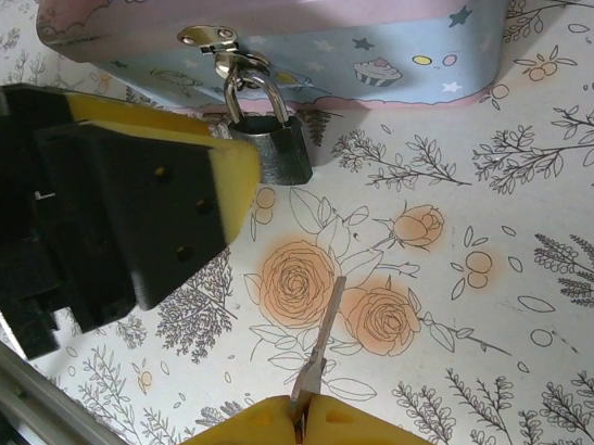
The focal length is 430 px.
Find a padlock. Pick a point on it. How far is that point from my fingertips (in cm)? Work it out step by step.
Where the fingertips would meet: at (299, 421), depth: about 9.3 cm
Padlock: at (275, 135), depth: about 16.8 cm
Forward = object depth - fingertip depth = 16.8 - 9.3 = 7.5 cm
Right of the fingertips: about -0.9 cm
Down from the fingertips: about -8.5 cm
Total distance = sqrt(forward^2 + right^2 + down^2) = sqrt(7.5^2 + (-0.9)^2 + (-8.5)^2) = 11.4 cm
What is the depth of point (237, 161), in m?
0.15
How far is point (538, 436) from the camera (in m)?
0.14
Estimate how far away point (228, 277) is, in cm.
20.5
